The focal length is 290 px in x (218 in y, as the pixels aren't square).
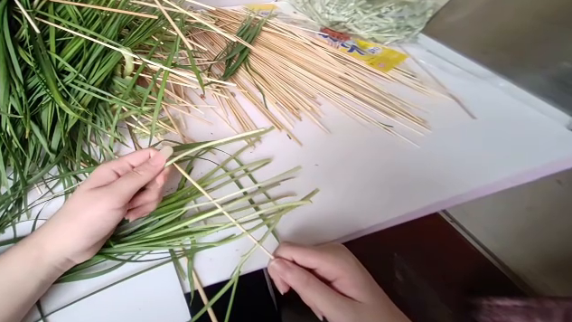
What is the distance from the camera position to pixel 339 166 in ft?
1.281

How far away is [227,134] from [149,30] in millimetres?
195

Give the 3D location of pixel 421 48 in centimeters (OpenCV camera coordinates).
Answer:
(24.0, -27.6, 59.6)

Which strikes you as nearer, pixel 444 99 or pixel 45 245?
pixel 45 245

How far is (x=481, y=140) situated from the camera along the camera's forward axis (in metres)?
0.490

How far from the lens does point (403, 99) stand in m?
0.491

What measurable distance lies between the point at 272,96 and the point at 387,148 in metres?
0.164

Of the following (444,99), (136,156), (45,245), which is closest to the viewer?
(45,245)

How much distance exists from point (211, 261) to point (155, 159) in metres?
0.138

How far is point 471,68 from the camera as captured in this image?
588 millimetres

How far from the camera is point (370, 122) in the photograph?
446mm

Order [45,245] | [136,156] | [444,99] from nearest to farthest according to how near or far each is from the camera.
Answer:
[45,245] < [136,156] < [444,99]

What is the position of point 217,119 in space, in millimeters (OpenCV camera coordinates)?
(-84, -68, 371)

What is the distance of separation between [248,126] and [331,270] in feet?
0.680

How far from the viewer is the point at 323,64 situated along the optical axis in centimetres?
47.9

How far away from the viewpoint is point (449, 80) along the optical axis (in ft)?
1.816

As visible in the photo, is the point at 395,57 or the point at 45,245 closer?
the point at 45,245

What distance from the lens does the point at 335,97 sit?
45.3cm

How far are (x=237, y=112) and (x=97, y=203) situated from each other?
247 mm

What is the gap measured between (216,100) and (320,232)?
0.232 metres

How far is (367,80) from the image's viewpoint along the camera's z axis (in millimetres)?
489

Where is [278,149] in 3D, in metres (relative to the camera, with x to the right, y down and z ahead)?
(-0.010, -0.018, 0.376)
